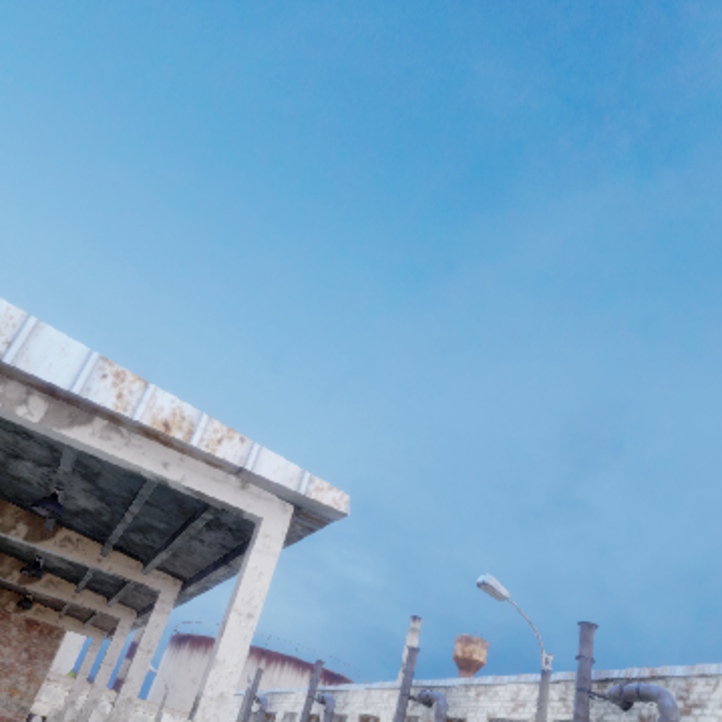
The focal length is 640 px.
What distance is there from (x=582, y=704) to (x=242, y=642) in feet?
67.5

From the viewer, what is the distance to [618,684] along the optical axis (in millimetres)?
23496

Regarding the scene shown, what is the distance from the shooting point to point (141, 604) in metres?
18.4

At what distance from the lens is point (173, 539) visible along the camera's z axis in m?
11.6

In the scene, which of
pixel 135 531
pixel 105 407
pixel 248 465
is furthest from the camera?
pixel 135 531

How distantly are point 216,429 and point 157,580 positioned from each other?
748 centimetres

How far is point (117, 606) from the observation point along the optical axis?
1898 centimetres

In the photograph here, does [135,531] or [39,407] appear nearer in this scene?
[39,407]

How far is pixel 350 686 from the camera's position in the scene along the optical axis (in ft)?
136

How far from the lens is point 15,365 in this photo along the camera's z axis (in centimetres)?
788

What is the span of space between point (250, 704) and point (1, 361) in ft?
185

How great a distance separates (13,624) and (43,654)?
64.9 inches

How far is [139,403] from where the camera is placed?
8379mm

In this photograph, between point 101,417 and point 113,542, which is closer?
point 101,417

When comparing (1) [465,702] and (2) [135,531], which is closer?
(2) [135,531]

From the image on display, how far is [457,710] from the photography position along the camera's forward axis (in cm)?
3092

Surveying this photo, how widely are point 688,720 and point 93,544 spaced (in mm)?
20044

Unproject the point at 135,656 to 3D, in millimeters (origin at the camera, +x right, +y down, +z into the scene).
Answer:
(-4935, 6553, 13360)

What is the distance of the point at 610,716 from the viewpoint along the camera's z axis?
2305 centimetres

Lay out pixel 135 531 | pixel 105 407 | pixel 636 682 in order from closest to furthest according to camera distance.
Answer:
pixel 105 407 < pixel 135 531 < pixel 636 682

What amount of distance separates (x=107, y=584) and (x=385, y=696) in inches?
1031

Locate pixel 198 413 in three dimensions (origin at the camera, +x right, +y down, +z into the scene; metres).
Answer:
(-2.20, 0.78, 8.69)

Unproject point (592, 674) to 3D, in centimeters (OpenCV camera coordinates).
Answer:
(941, 1287, 2453)
